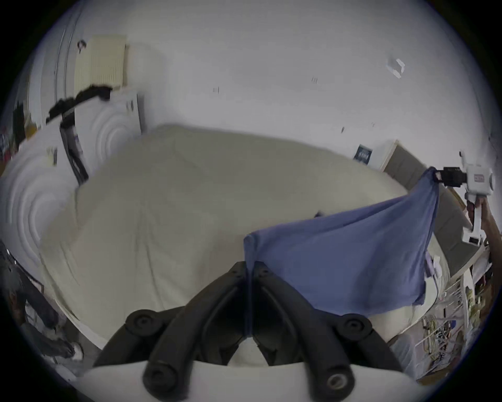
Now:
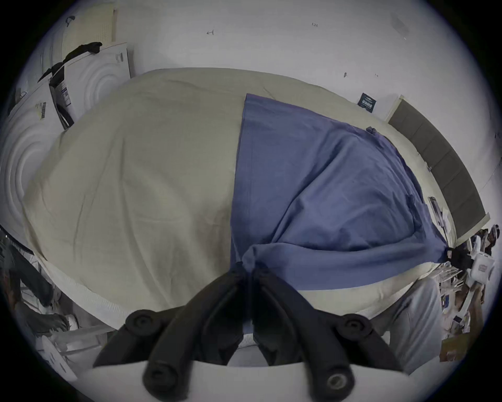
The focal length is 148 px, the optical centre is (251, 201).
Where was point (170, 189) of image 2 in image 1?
hidden
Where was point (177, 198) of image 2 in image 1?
hidden
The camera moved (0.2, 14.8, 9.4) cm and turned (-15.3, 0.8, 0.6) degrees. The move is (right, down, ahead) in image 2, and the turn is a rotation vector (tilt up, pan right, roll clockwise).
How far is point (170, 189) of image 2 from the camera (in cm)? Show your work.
Same point in image 1: hidden, so can't triangulate
Estimated depth ≈ 16.9 cm
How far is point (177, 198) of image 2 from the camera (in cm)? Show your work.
Same point in image 1: hidden, so can't triangulate
Estimated depth ≈ 16.5 cm
